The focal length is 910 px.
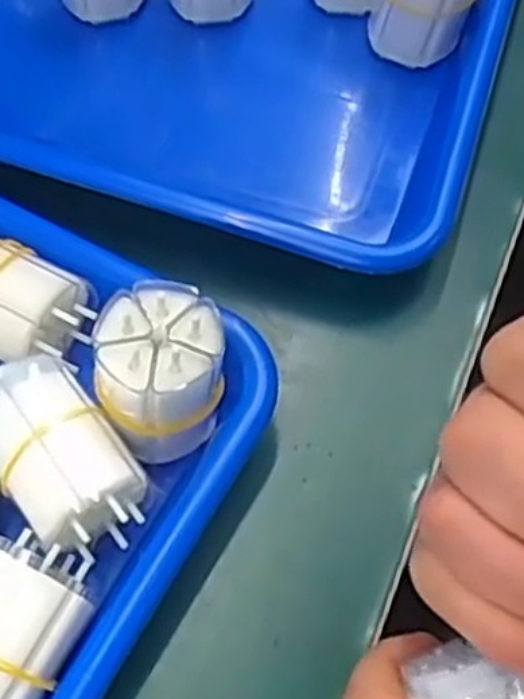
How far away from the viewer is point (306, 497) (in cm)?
31.3

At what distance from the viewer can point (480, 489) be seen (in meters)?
0.213

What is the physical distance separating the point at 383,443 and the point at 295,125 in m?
0.148

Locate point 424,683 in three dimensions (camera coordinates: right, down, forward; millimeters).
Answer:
(41, 84, 235)

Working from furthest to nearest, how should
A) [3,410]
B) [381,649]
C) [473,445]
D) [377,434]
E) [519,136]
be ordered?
[519,136], [377,434], [3,410], [381,649], [473,445]

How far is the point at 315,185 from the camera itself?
37.0cm

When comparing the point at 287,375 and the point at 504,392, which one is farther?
the point at 287,375

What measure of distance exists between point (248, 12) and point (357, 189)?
10.9 cm

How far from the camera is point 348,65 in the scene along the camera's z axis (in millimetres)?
406

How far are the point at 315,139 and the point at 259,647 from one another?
20.6cm

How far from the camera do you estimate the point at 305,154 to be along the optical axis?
14.95 inches

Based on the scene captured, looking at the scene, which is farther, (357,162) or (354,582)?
(357,162)

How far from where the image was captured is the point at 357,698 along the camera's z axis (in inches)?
9.39

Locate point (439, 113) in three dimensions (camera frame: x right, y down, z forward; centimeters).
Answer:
(7.7, -10.2, 39.4)

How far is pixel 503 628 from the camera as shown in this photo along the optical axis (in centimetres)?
21.9

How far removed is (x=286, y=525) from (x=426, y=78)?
209mm

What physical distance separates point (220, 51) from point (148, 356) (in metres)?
0.195

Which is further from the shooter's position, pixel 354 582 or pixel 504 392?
pixel 354 582

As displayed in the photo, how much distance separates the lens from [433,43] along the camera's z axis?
1.261 ft

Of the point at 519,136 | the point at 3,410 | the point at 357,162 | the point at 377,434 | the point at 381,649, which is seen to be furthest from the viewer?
the point at 519,136

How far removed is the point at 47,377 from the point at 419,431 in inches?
5.21

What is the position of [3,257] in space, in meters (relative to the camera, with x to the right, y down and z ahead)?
(-0.090, -0.032, 0.312)

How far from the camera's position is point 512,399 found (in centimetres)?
21.3
